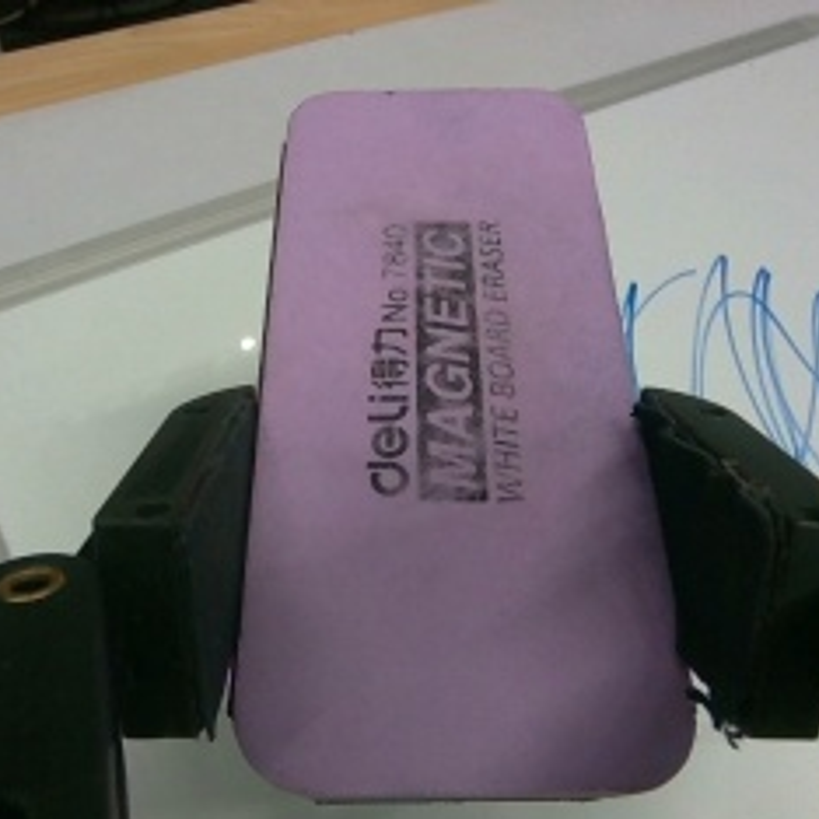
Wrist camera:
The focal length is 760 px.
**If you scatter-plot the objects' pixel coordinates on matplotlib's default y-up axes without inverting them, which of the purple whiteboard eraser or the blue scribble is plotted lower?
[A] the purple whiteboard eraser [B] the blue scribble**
[B]

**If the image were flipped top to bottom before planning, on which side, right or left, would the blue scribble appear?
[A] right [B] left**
[A]

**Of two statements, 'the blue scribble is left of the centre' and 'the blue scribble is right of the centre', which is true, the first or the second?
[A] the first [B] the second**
[B]

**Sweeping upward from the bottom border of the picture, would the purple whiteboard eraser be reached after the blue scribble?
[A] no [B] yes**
[A]

